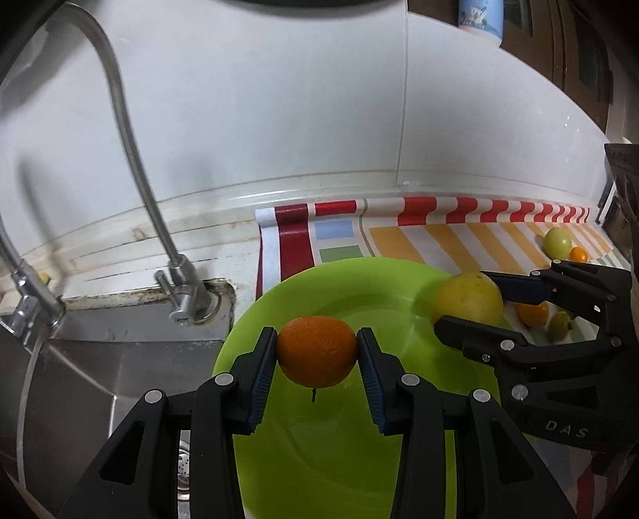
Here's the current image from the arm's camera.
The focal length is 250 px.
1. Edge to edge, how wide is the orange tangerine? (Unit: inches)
approx. 1.5 inches
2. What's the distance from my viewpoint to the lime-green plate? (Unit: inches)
approx. 4.3 inches
